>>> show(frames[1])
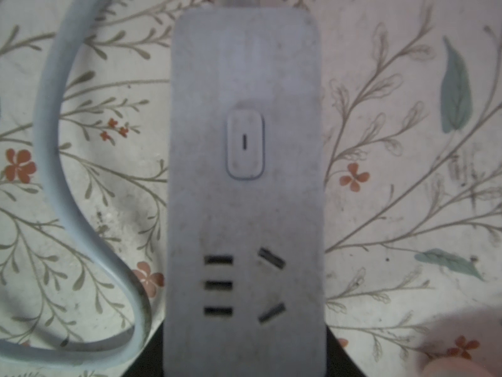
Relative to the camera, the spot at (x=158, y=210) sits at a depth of 0.098 m.
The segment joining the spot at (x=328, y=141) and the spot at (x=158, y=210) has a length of 0.083 m.
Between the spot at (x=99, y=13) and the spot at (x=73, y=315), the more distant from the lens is the spot at (x=73, y=315).
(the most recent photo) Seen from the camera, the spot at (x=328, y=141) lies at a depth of 0.093 m.
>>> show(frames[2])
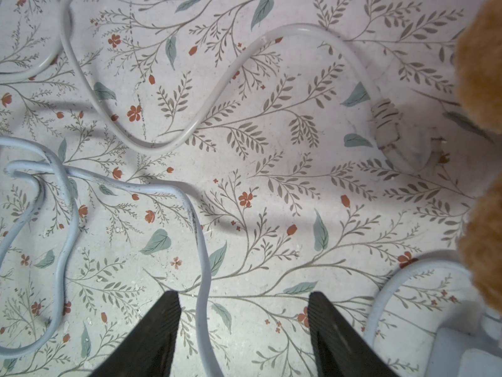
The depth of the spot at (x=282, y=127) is 0.192 m.
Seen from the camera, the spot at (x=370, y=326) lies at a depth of 0.168 m.
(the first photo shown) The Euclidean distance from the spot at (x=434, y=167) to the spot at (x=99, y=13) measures 0.155 m.
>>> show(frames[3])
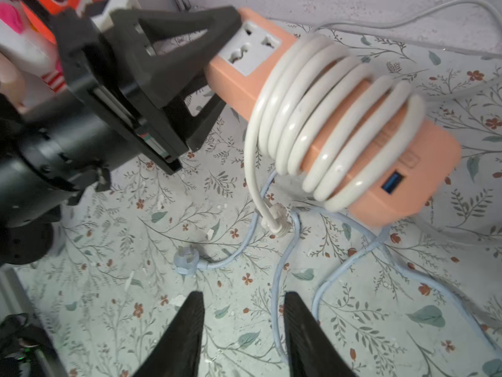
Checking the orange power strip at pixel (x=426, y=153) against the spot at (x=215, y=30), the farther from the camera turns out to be the spot at (x=215, y=30).
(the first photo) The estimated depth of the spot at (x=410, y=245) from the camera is 0.103 m.
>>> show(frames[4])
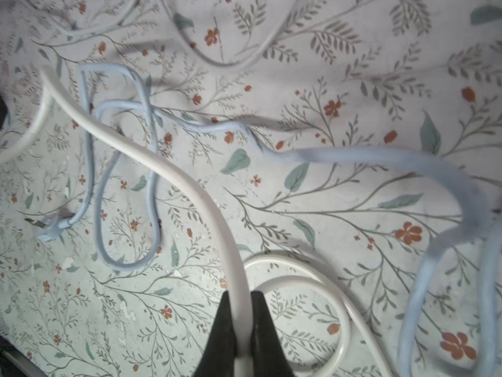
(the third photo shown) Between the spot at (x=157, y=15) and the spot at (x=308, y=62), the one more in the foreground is the spot at (x=308, y=62).
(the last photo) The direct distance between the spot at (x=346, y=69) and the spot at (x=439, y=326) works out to 0.192 m.
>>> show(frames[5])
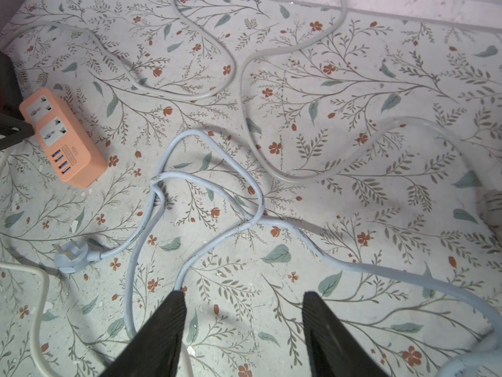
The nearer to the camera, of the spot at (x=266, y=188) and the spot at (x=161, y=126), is the spot at (x=266, y=188).
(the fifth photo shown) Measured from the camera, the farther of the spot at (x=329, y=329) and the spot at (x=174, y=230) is the spot at (x=174, y=230).
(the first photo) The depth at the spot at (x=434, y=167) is 0.096 m.
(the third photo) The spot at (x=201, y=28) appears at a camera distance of 0.142 m.
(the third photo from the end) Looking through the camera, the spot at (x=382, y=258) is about 0.267 m away.
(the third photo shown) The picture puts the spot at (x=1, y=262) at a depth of 0.133 m.
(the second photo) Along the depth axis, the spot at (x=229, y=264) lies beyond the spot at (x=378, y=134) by 0.030 m.
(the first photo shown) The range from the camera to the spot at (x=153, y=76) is 0.087 m.
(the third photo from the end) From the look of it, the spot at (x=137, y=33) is 0.121 m from the camera.
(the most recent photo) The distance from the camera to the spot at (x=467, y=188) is 0.243 m.
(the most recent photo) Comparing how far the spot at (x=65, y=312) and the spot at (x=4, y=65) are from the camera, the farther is the spot at (x=4, y=65).
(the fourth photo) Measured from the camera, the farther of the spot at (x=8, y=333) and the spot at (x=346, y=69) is the spot at (x=8, y=333).
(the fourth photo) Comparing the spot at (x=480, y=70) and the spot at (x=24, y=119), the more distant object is the spot at (x=24, y=119).
